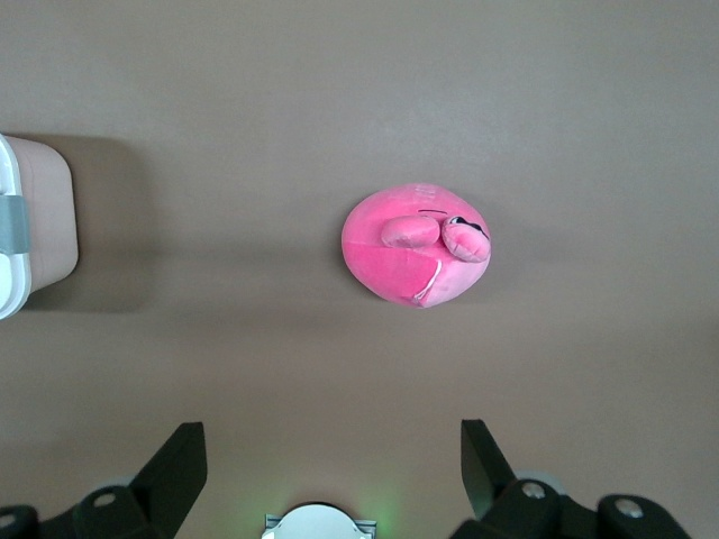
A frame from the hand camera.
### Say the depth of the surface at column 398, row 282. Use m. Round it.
About 0.51 m.

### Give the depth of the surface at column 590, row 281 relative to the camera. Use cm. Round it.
About 63 cm.

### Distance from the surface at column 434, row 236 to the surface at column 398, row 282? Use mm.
About 90 mm.

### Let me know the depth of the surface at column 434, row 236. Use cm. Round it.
About 44 cm.

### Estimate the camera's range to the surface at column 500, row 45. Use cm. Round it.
About 56 cm.

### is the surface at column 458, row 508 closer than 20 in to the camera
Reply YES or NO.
NO.

